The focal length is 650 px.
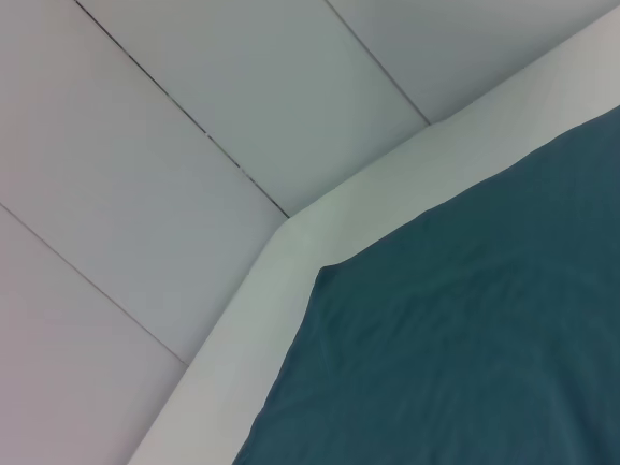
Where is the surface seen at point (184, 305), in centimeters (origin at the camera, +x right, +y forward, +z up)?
(-20.6, 107.8, -12.0)

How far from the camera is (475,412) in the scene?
0.434 meters

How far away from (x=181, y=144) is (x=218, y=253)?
8.30 inches

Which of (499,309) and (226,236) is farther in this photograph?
(226,236)

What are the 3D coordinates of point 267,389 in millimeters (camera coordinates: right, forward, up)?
(-48, 734, -176)

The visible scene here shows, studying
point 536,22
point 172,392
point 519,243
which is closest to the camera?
point 519,243

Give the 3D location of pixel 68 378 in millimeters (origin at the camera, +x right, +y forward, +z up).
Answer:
(-332, 914, -201)

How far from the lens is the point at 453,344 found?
514 millimetres

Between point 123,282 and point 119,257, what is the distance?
4.2 cm

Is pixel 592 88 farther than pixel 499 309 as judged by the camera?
Yes

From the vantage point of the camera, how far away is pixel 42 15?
3.501 ft

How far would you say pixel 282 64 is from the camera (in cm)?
104.7

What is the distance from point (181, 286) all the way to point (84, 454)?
0.299 meters

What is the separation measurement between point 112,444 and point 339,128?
593 millimetres

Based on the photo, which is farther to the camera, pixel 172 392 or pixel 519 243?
pixel 172 392

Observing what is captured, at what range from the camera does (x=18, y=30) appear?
1032 mm

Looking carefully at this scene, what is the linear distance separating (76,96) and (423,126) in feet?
1.842

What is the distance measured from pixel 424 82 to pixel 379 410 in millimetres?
586

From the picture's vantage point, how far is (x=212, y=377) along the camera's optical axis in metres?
0.906

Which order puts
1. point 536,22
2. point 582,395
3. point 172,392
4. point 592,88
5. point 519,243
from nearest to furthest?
point 582,395, point 519,243, point 592,88, point 536,22, point 172,392

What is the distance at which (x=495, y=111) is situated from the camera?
0.843 meters

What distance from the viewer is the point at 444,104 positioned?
3.203 ft

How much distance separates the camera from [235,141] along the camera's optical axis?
3.952ft
